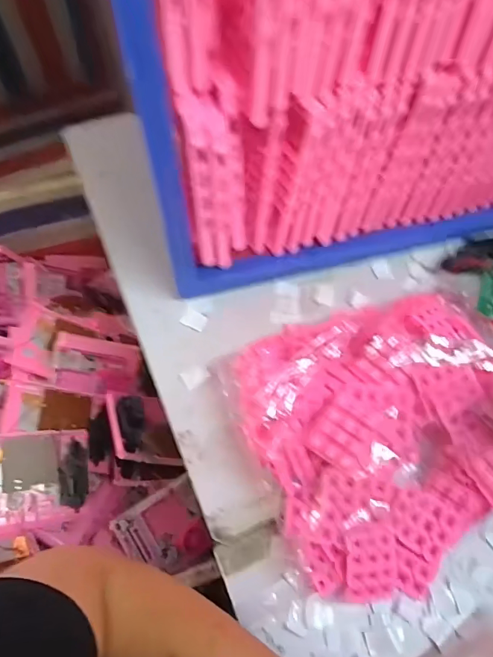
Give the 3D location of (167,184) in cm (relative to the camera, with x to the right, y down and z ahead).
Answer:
(-6.6, -11.9, 40.3)

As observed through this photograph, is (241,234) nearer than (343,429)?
No

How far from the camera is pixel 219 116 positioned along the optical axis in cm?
39.7

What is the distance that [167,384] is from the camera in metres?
0.462

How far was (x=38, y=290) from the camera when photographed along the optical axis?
98.8 centimetres

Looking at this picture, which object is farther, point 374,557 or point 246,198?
point 246,198

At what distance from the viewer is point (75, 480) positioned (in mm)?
649

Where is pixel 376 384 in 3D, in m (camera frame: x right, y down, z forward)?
(0.120, 0.054, 0.410)

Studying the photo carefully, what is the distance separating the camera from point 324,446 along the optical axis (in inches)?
14.84

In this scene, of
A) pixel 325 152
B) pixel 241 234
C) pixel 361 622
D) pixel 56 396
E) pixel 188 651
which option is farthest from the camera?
pixel 56 396

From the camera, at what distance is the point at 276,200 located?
0.492 meters

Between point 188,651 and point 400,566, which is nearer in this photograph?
point 188,651

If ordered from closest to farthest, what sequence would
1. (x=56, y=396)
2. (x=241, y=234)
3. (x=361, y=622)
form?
1. (x=361, y=622)
2. (x=241, y=234)
3. (x=56, y=396)

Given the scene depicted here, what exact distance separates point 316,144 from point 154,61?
0.522ft

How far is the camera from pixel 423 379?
41.6 centimetres

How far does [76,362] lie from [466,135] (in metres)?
0.623

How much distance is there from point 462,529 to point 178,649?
0.882 ft

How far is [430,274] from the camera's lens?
55.0cm

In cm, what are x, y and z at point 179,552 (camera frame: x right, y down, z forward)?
(-10.7, 35.6, 67.1)

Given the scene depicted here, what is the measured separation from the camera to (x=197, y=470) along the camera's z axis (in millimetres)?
418

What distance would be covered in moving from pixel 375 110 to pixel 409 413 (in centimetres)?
27.4

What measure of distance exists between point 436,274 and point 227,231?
10.18 inches

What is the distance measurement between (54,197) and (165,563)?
0.860m
